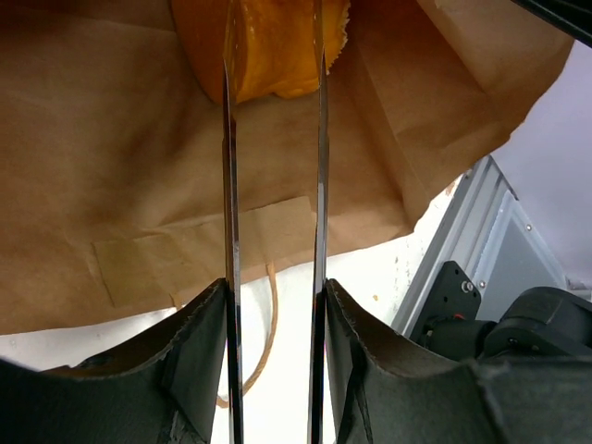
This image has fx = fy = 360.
distance camera to point x=268, y=289 (inches): 11.5
far object point x=424, y=340 vs point x=253, y=180: point x=424, y=340
farther object (point x=465, y=238 | point x=576, y=332): point x=465, y=238
distance point x=268, y=289 to point x=465, y=238 (inches): 11.3
distance from camera to point x=226, y=192 (inches): 10.1
depth at point x=561, y=314 (inches): 10.6
measured distance point x=253, y=180 to point x=226, y=192 (inches): 0.9
